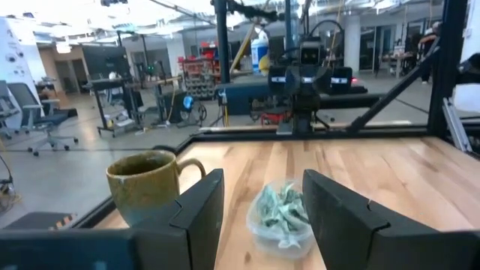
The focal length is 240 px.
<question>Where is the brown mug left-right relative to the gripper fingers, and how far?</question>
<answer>left by 14.1 centimeters</answer>
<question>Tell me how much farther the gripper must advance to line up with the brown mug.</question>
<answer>17.4 centimeters</answer>
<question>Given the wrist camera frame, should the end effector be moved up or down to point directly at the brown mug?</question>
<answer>down</answer>
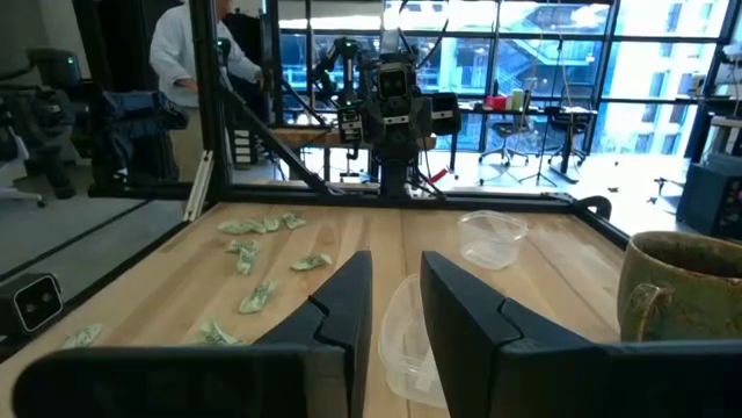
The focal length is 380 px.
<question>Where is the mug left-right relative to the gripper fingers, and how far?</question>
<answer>right by 23.6 centimeters</answer>
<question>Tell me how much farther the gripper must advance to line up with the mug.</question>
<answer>16.4 centimeters</answer>
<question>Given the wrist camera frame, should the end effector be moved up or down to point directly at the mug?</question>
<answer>down</answer>
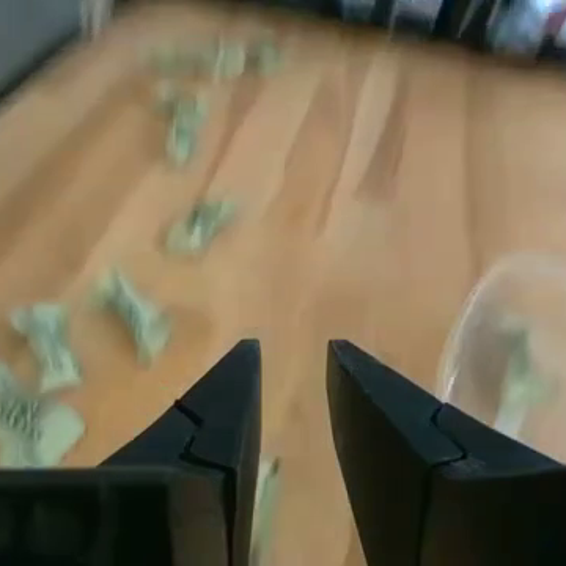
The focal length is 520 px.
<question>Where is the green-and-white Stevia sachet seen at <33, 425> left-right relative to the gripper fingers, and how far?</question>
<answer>left by 11.2 centimeters</answer>
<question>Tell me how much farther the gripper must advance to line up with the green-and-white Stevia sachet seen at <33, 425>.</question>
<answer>9.9 centimeters</answer>
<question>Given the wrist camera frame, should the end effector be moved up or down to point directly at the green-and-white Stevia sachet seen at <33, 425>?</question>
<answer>down</answer>
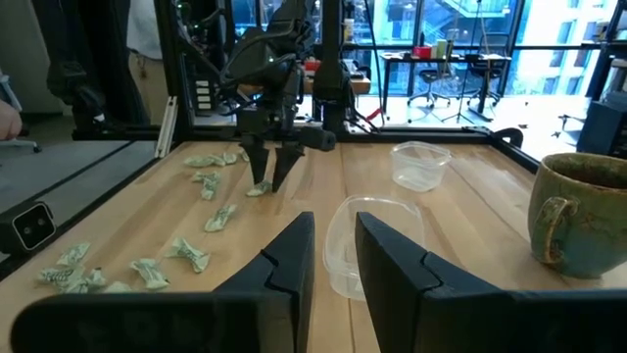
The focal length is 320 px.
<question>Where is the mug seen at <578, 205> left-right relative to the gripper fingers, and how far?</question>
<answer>right by 23.5 centimeters</answer>
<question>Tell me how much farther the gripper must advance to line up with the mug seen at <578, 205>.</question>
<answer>16.8 centimeters</answer>
